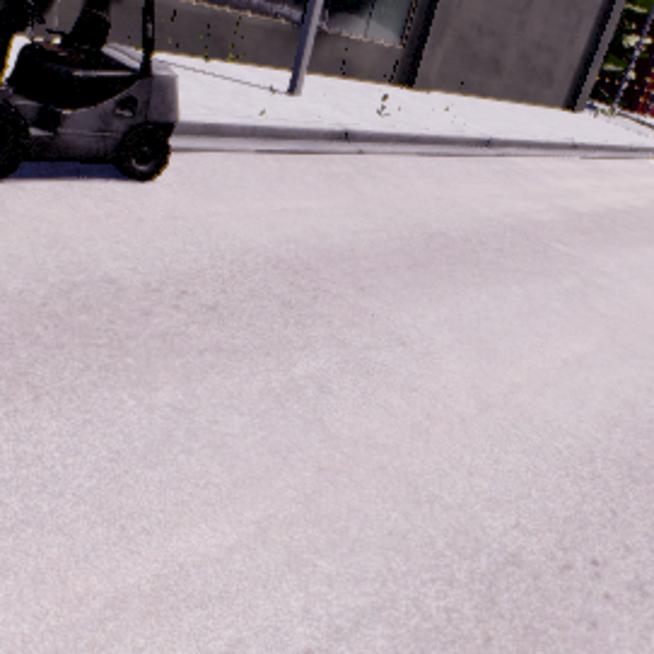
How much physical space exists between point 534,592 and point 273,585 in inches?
57.2

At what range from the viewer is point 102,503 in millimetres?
3959

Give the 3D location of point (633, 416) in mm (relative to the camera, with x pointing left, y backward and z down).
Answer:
(-2689, -6447, 784)

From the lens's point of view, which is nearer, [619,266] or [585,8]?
[619,266]

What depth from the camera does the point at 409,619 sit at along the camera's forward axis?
146 inches

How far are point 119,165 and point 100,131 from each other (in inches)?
18.2

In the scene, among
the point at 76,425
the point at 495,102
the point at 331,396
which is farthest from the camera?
the point at 495,102

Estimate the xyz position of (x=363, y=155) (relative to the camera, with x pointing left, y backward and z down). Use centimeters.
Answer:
(-66, -1286, -280)

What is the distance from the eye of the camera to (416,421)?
545cm

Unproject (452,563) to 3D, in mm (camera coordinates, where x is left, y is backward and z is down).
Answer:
(-704, -4144, 1305)

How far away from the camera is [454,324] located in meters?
7.28

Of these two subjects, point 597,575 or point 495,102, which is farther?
point 495,102

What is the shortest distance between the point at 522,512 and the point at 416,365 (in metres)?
1.82

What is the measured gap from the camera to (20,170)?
7.94 meters

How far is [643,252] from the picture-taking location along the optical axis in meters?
12.2

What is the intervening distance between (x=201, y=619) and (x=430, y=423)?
98.1 inches

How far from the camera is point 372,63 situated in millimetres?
19023

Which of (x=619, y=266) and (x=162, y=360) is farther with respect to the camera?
(x=619, y=266)

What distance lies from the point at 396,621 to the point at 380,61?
17.4 m

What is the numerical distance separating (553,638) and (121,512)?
2273 mm

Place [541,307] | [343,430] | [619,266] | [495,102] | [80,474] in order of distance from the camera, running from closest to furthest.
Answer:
[80,474], [343,430], [541,307], [619,266], [495,102]

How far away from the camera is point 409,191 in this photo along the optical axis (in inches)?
453

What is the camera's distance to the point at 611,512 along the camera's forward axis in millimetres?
4982
